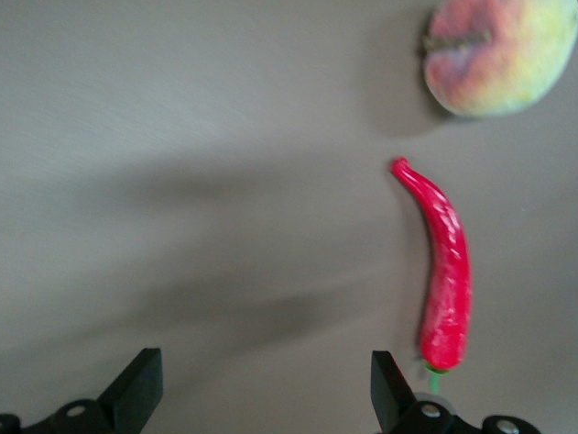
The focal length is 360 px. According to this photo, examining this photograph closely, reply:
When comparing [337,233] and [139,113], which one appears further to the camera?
[337,233]

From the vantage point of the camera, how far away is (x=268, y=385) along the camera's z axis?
250 mm

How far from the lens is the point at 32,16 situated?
7.05 inches

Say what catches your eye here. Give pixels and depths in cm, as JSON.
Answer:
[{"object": "chili", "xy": [445, 273], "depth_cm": 25.1}, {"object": "peach", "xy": [501, 53], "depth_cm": 18.5}]

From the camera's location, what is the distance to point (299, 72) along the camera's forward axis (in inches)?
8.69

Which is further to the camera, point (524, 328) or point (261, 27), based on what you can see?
point (524, 328)

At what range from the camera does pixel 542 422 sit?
0.339 m

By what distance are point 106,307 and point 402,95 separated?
23.4 cm

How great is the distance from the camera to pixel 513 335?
309 mm

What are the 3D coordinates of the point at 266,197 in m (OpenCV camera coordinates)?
(-0.015, -0.012, 0.228)

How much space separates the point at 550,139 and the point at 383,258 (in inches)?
6.83

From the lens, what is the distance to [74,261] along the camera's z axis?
0.202 meters

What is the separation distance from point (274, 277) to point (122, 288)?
94 millimetres

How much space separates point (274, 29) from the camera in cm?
21.2

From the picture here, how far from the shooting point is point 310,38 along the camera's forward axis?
0.719 feet

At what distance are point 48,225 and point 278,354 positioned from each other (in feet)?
0.540

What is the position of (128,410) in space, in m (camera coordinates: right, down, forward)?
(-0.054, 0.066, 0.119)

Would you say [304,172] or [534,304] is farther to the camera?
[534,304]
